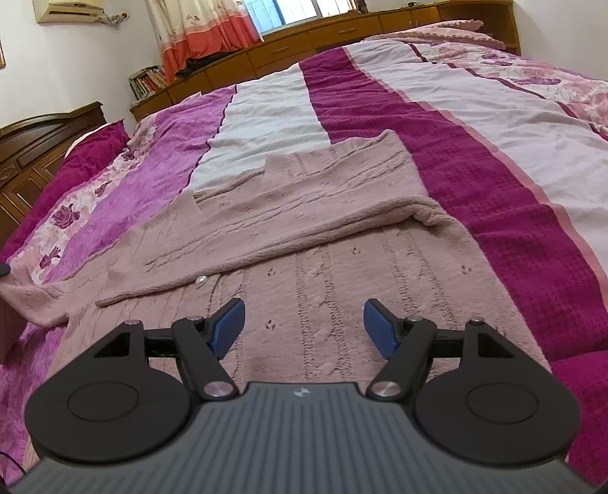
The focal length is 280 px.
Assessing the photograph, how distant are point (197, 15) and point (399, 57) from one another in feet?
7.143

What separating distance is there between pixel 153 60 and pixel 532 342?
10.403 ft

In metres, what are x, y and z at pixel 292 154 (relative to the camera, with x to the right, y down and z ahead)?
(-0.016, -0.118, 0.399)

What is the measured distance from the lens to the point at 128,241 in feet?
1.327

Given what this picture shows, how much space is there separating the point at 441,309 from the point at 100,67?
285.9 centimetres

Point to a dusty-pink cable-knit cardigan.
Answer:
(342, 236)

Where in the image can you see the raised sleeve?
(27, 300)

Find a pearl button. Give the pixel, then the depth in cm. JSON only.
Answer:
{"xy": [200, 280], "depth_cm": 24.5}

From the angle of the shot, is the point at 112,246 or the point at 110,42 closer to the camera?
the point at 112,246

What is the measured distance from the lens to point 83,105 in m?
1.483

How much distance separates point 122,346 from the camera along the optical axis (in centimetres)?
7.3

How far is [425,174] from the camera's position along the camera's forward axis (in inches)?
10.93

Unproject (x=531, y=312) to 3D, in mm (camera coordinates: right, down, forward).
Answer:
(141, 47, 129)

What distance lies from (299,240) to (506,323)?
0.172 metres

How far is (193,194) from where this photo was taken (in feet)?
1.394

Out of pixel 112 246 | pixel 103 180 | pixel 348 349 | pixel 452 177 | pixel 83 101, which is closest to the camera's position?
pixel 348 349

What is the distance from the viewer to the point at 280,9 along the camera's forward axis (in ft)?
7.094

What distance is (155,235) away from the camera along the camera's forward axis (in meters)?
0.389

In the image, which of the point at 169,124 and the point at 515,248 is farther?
the point at 169,124

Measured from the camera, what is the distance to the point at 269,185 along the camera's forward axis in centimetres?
36.4
